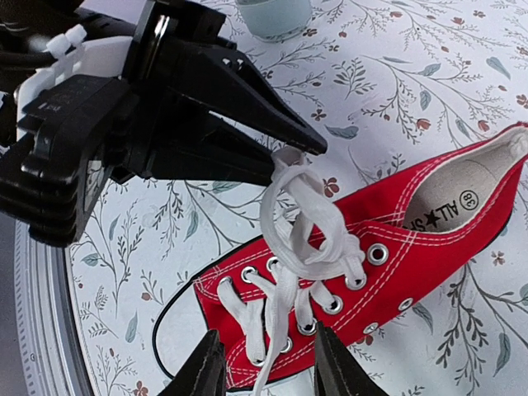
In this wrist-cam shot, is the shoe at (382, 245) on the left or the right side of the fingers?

Right

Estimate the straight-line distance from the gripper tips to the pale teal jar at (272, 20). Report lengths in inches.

11.5 inches

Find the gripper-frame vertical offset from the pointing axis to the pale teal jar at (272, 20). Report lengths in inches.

Up by 5.8 inches

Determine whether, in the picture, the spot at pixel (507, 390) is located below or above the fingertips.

Below

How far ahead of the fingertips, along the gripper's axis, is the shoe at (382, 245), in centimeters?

3.3 centimeters

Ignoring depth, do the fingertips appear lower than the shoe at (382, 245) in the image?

Yes

